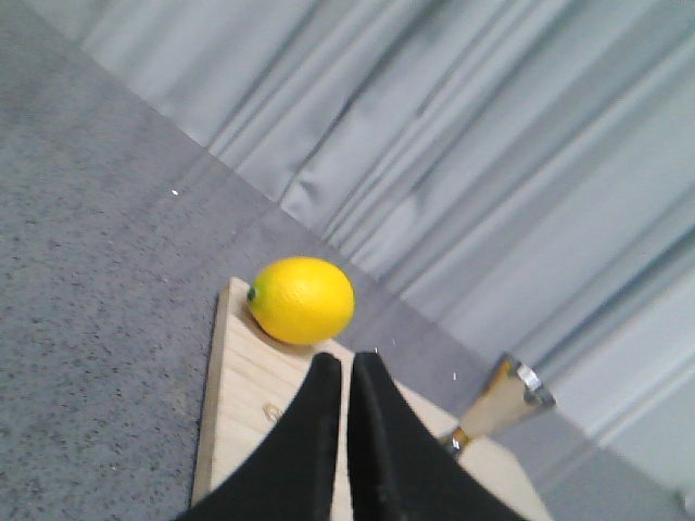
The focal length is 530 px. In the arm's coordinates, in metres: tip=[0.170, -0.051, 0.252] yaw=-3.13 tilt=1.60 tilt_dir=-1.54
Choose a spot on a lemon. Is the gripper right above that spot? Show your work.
Lemon: at (303, 300)
Where the gripper would land: below the image
Error right in the image ≈ 0.045 m
Error up in the image ≈ 0.242 m
Image right, in the arm's axes = (cos(yaw), sin(yaw)) = (cos(-3.13), sin(-3.13)) = (-1.000, -0.012)
Image up, in the arm's axes = (-sin(yaw), cos(yaw)) = (0.012, -1.000)
Move = error right · image right + error up · image up = 0.045 · (-1.000, -0.012) + 0.242 · (0.012, -1.000) = (-0.042, -0.243) m
Target = tip + move = (0.170, -0.051) + (-0.042, -0.243) = (0.128, -0.294) m
Length of the move = √((-0.042)² + (-0.243)²) = 0.247 m
Lined up (within 0.02 m)? 0.247 ≥ 0.02, so no
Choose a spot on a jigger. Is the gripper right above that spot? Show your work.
Jigger: at (501, 404)
Where the gripper would land: below the image
Error right in the image ≈ 0.174 m
Error up in the image ≈ 0.195 m
Image right, in the arm's axes = (cos(yaw), sin(yaw)) = (cos(-3.13), sin(-3.13)) = (-1.000, -0.012)
Image up, in the arm's axes = (-sin(yaw), cos(yaw)) = (0.012, -1.000)
Move = error right · image right + error up · image up = 0.174 · (-1.000, -0.012) + 0.195 · (0.012, -1.000) = (-0.172, -0.197) m
Target = tip + move = (0.170, -0.051) + (-0.172, -0.197) = (-0.002, -0.248) m
Length of the move = √((-0.172)² + (-0.197)²) = 0.262 m
Lined up (within 0.02 m)? 0.262 ≥ 0.02, so no
